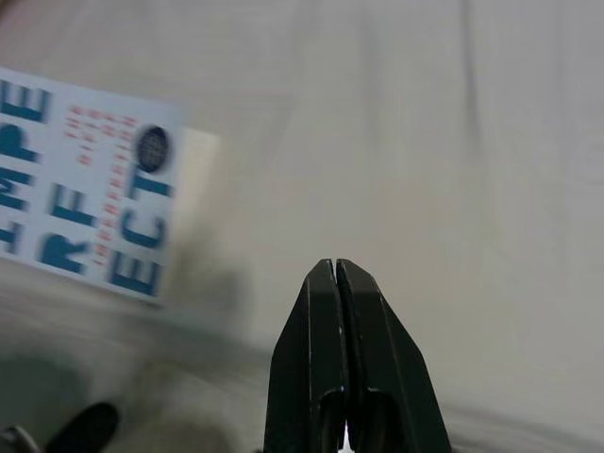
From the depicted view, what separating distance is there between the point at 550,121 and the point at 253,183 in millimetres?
310

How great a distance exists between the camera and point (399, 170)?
1.108ft

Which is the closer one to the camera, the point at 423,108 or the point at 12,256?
the point at 12,256

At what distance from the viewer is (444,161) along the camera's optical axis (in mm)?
346

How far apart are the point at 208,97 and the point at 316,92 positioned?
0.336ft

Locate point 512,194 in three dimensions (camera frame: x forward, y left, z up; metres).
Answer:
(0.343, -0.193, 0.024)

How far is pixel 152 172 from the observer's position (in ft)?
0.934

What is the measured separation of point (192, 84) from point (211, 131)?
60mm

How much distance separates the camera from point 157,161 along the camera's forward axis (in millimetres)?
284

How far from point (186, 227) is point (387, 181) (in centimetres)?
17.4

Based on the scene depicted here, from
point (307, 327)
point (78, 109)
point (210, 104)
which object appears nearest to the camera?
point (307, 327)

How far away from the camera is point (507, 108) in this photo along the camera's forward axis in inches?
15.02

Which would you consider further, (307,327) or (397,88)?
(397,88)

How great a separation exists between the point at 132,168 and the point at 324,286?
247 millimetres

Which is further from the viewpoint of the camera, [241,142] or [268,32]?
[268,32]

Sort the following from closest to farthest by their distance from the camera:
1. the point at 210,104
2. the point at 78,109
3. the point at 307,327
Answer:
the point at 307,327 → the point at 78,109 → the point at 210,104

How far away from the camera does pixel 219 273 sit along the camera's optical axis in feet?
0.963

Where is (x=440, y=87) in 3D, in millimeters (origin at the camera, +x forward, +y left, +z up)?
(381, -140, 136)

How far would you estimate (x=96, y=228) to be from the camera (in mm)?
291

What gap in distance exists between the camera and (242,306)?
290 millimetres

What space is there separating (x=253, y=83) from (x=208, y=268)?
0.185 metres

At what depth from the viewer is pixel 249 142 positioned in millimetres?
335

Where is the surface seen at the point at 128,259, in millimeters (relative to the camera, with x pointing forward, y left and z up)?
(291, 133, -29)
